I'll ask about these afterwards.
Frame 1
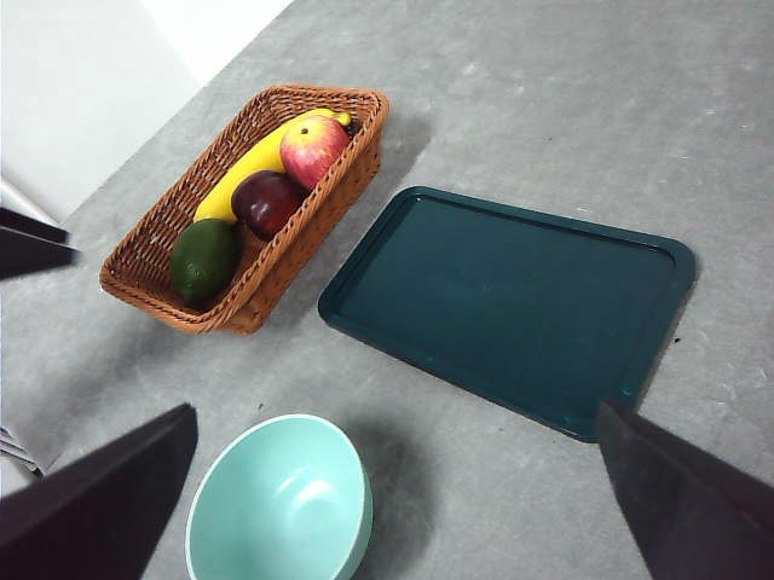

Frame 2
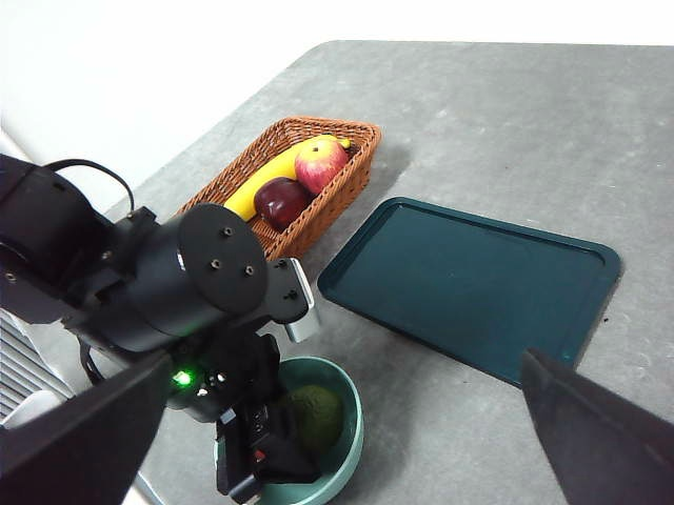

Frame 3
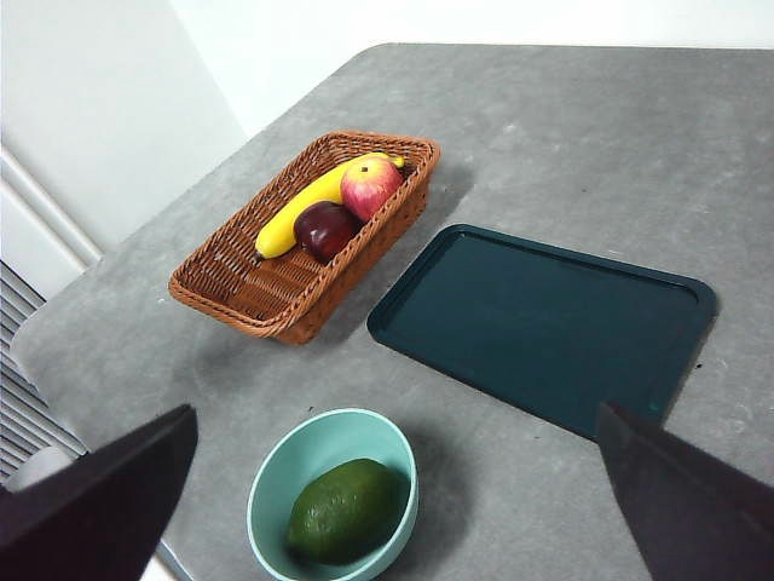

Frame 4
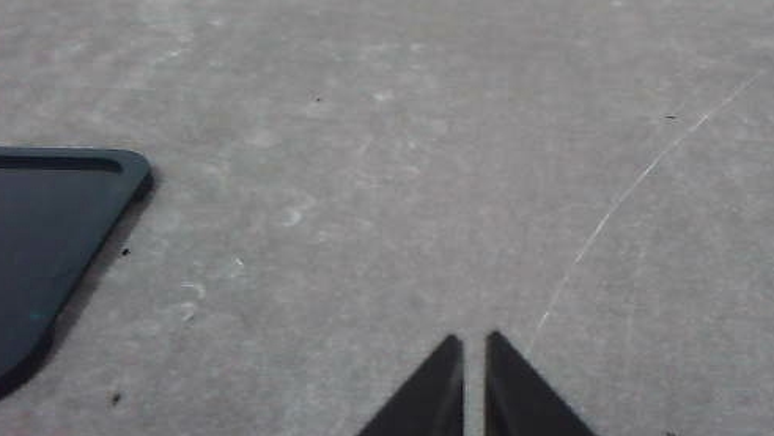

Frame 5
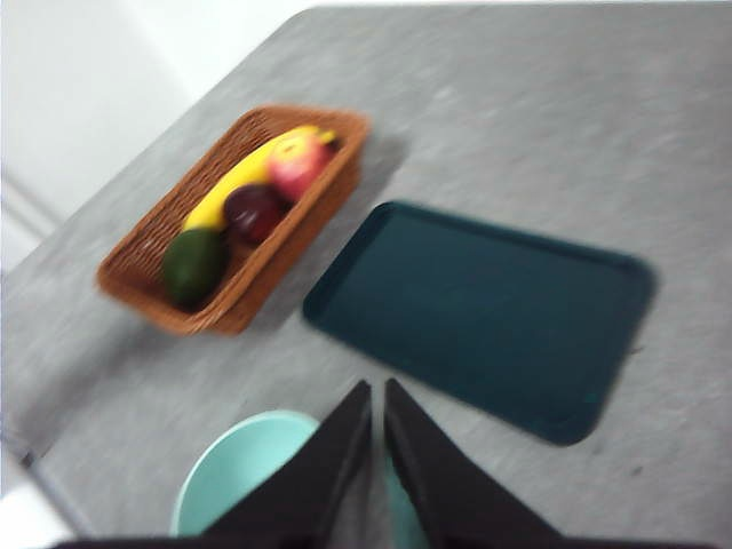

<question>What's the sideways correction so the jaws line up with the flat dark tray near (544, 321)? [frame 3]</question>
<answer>right 5.0 inches</answer>
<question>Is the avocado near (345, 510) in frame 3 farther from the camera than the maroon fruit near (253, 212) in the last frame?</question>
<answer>no</answer>
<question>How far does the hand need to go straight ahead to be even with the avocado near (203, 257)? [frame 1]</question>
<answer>about 14.9 inches</answer>
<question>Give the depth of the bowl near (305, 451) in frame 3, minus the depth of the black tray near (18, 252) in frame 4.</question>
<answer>4.2 inches</answer>
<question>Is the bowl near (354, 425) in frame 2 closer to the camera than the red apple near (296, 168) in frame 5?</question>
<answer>yes</answer>
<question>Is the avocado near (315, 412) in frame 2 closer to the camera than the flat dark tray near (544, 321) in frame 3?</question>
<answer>yes</answer>
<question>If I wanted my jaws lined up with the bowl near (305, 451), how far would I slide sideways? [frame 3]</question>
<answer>left 2.8 inches</answer>
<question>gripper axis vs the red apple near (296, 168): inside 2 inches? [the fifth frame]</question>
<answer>no</answer>
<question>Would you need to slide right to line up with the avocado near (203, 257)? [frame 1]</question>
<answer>no</answer>
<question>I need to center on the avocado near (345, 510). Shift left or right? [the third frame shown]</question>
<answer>left</answer>
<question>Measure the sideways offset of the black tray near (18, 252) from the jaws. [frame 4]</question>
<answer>left 7.7 inches</answer>
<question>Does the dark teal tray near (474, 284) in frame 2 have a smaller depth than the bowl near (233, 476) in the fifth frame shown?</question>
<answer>no</answer>
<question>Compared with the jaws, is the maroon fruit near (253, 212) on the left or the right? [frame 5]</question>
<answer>left</answer>
